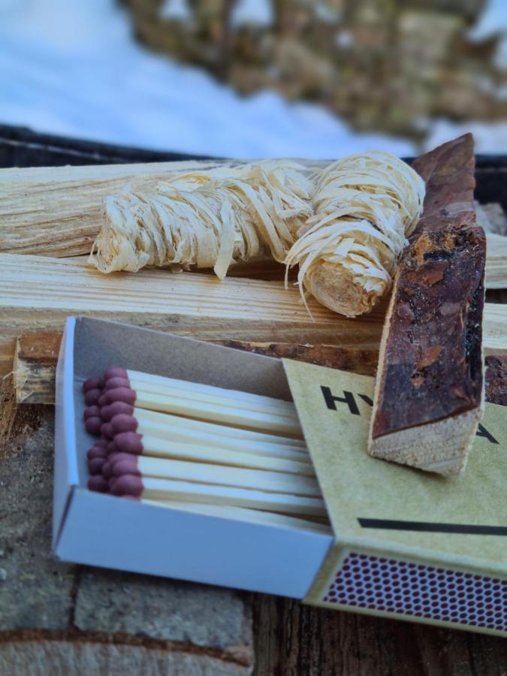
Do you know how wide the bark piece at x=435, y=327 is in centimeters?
About 2.4 cm.
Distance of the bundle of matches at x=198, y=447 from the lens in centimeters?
About 26.2 cm.
